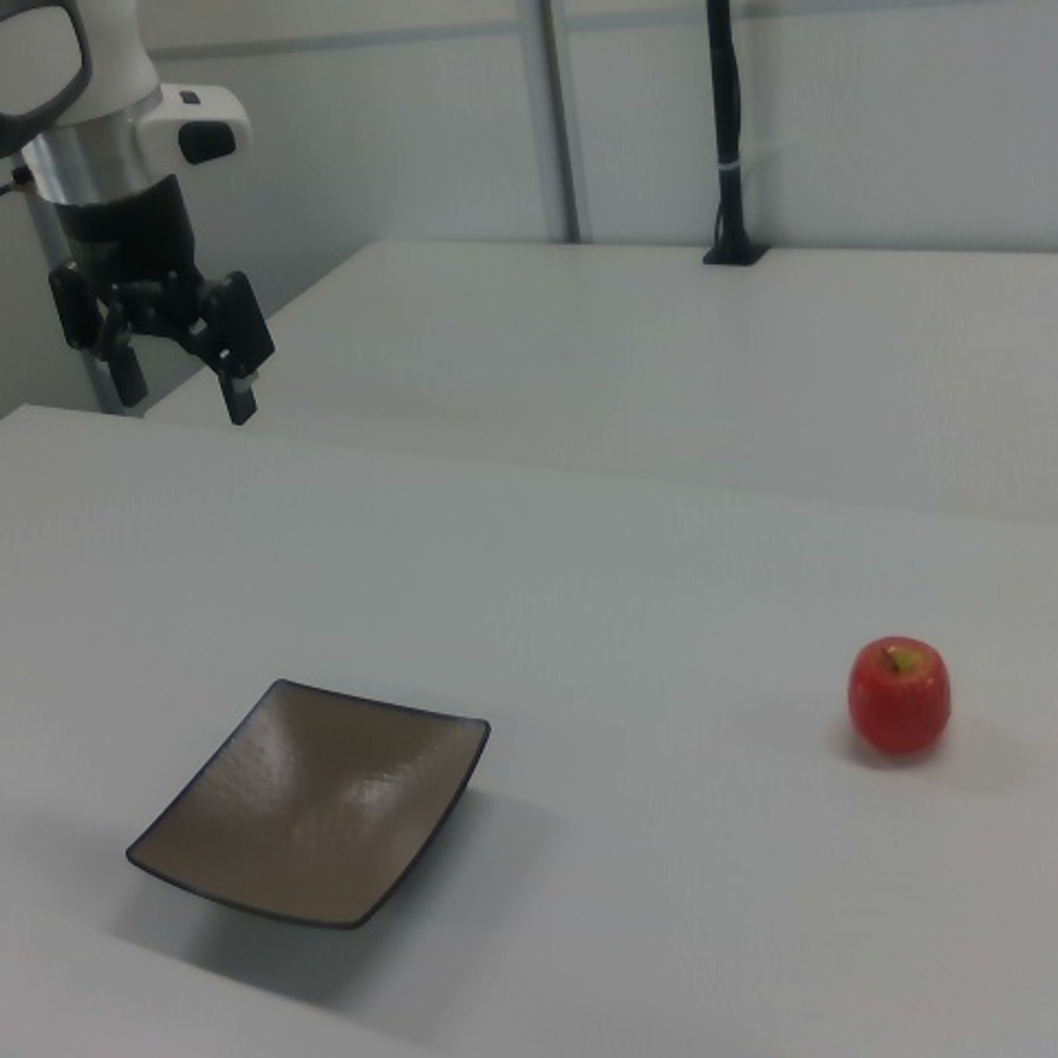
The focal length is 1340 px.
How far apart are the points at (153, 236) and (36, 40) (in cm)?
15.0
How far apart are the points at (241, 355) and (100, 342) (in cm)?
11.6
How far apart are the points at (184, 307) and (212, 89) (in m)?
0.133
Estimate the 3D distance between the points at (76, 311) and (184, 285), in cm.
10.0
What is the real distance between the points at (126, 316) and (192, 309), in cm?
5.2
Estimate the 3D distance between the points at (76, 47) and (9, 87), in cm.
4.9
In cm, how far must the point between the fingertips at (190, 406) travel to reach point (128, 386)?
4.6
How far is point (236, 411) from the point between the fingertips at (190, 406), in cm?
5.1
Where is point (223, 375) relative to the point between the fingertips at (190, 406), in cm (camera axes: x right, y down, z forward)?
3.2, -1.5, -5.5
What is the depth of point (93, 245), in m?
0.797
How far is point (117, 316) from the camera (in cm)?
85.4
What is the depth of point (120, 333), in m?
0.875
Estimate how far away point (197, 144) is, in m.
0.780
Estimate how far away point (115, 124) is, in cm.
74.9
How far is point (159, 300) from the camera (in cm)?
83.9
